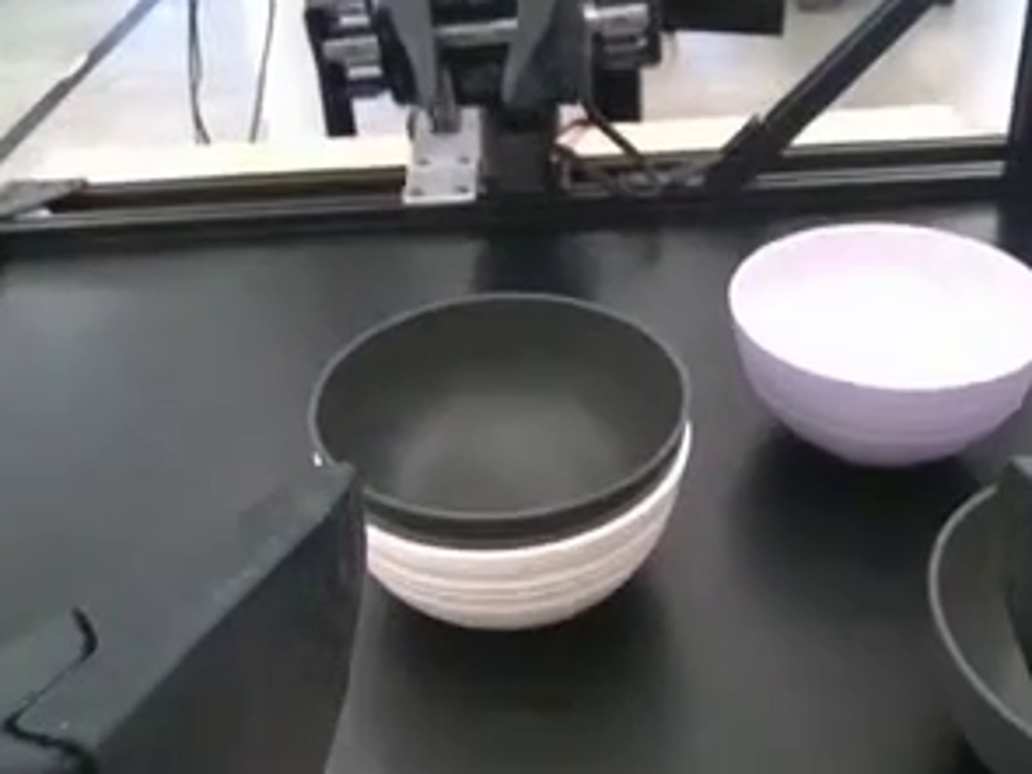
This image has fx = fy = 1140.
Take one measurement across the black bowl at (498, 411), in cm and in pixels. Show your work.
Actual size: about 14.9 cm
Opposite edges: (313, 420), (683, 420)
Size in the image = 683 - 313 = 370 px
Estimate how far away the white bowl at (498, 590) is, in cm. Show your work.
Actual size: about 10.6 cm
Opposite edges: (395, 596), (669, 511)
Size in the image = sqrt((669 - 395)^2 + (596 - 511)^2) = 287 px
Distance from the camera = focal length * actual size / size in the image = 1140 * 10.6 / 287 = 42.1 cm
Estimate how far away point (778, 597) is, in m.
0.47
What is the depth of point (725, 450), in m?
0.56
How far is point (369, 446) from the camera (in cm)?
47.9
